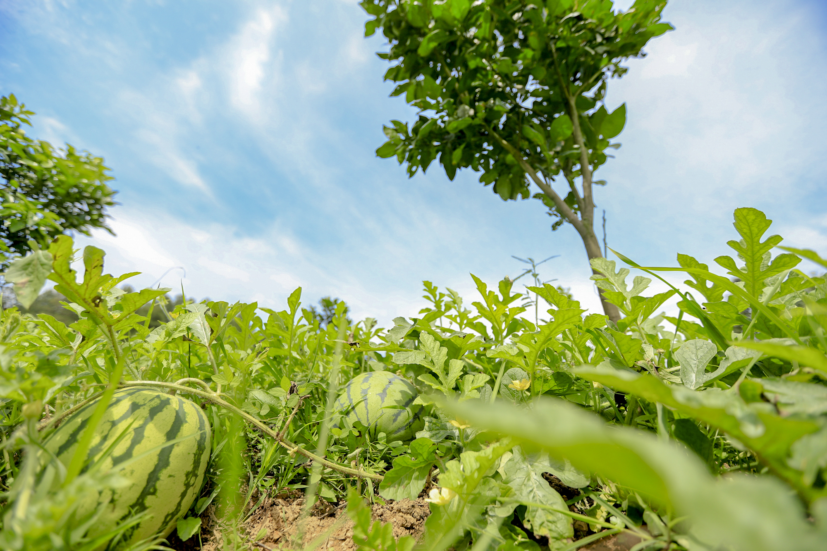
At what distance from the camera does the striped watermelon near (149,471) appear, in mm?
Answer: about 466mm
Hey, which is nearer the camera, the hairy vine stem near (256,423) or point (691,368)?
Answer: point (691,368)
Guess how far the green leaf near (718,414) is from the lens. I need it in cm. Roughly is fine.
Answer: about 26cm
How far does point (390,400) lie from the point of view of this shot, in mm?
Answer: about 710mm
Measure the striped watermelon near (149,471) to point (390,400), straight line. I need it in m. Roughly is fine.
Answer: about 0.35m
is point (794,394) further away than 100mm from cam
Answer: yes
